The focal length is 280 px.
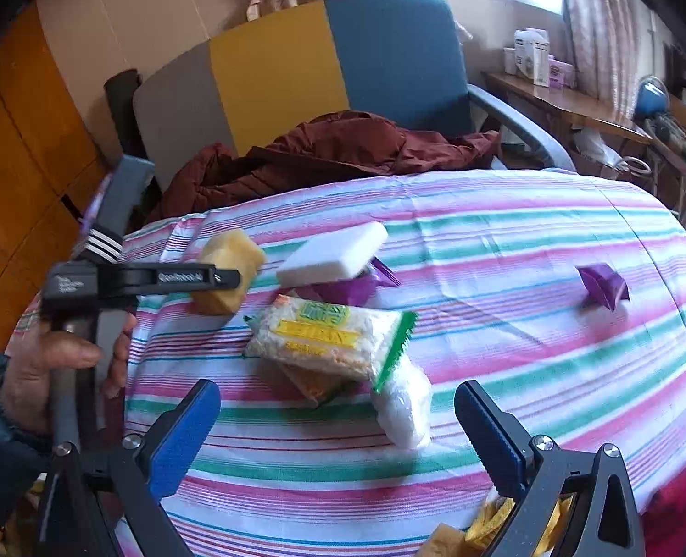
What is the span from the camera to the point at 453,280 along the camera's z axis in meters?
0.239

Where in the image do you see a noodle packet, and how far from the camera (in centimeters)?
[329,335], 17.5 centimeters

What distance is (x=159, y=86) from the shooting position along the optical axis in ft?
2.121

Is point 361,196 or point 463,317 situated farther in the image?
point 361,196

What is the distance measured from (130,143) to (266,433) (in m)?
1.231

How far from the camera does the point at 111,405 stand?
7.27 inches

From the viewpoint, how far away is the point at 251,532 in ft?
0.413

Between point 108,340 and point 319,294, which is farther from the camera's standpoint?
point 319,294

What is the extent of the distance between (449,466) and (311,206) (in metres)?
0.312

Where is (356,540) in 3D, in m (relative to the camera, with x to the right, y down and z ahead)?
(0.010, 0.163, 0.119)

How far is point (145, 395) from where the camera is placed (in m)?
0.209

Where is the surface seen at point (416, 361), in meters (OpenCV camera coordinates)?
(0.055, 0.061, 0.199)

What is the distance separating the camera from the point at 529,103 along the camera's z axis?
1.935ft

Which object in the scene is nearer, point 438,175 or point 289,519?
point 289,519

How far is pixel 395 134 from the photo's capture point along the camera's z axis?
0.437 metres

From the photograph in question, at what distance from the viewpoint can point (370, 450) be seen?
162mm

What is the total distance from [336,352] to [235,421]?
0.345ft

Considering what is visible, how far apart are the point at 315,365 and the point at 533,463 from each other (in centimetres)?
13.8
